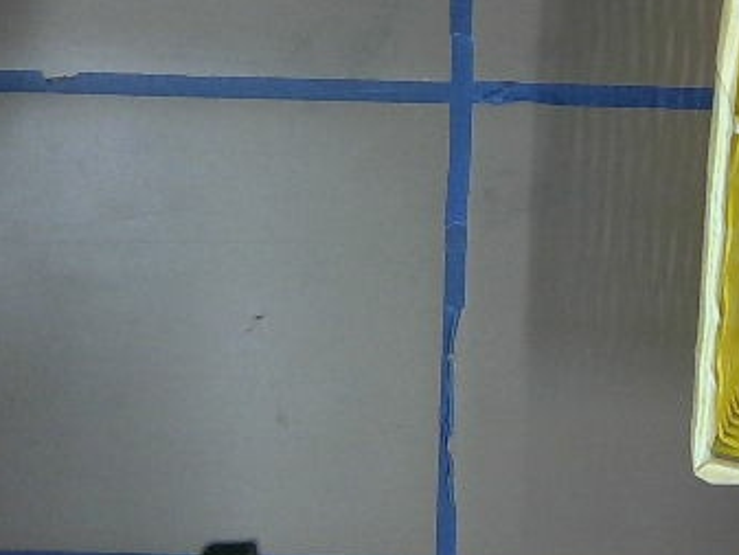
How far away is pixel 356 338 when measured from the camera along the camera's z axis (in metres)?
0.51

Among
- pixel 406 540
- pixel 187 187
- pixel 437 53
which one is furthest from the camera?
pixel 406 540

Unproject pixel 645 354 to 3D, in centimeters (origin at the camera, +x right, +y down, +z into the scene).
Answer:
(13.5, 3.8, 49.3)

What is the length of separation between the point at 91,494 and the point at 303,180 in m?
0.20

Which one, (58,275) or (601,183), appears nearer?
(601,183)

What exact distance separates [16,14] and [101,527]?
259 mm

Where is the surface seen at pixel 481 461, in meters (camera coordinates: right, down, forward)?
(0.056, 0.092, 0.518)

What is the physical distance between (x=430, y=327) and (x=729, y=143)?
0.18 meters

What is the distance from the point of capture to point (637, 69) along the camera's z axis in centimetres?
45.6

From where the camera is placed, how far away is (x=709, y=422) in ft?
1.38

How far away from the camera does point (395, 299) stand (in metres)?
0.50

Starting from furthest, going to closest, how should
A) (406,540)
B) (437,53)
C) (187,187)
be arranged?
1. (406,540)
2. (187,187)
3. (437,53)

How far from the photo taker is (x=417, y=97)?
1.545 ft

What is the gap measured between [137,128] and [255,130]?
5.6 cm

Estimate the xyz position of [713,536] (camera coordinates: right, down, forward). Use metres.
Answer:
(0.176, 0.133, 0.516)

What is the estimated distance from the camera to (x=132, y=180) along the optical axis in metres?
0.50

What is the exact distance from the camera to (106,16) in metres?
0.48

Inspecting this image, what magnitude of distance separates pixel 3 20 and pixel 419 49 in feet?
0.63

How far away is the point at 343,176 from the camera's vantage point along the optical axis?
48.5cm

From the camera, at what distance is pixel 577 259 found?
19.05 inches

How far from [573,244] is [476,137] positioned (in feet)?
0.23

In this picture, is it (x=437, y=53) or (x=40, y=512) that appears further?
(x=40, y=512)

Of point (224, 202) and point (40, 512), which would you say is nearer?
point (224, 202)
